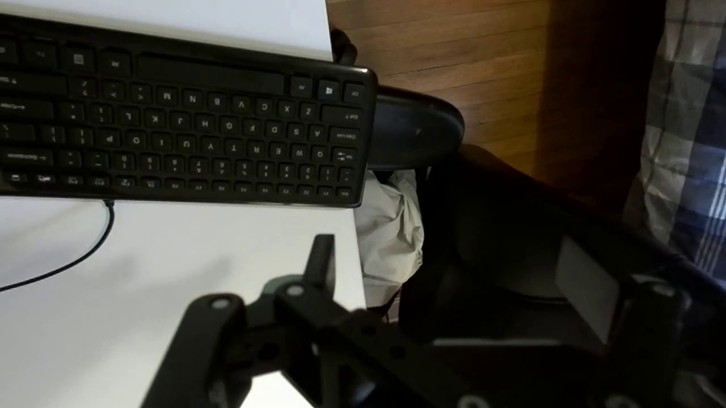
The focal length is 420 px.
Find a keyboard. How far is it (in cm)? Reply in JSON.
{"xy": [147, 118], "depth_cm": 33.6}
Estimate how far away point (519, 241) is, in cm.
56.3
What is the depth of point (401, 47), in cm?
111.3
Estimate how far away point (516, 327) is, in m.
0.606
